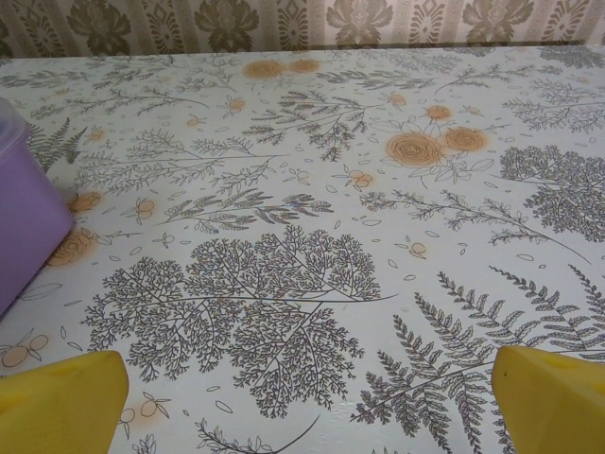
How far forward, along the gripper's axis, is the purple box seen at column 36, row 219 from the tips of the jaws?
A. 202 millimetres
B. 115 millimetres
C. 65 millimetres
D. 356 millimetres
B.
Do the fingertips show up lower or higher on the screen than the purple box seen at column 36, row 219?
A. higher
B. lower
B.
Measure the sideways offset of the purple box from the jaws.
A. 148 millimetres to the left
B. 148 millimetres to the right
A.
